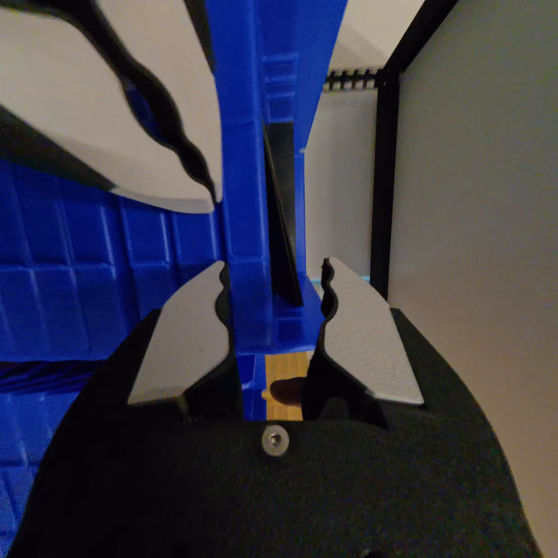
camera range to the surface at (16, 230): 0.133 meters
camera range to the surface at (113, 393): 0.062 meters
camera range to the surface at (162, 393): 0.063 meters
camera range to the surface at (549, 551): 0.298 meters
camera range to the surface at (138, 358): 0.072 meters
camera range to the surface at (2, 24): 0.049 meters
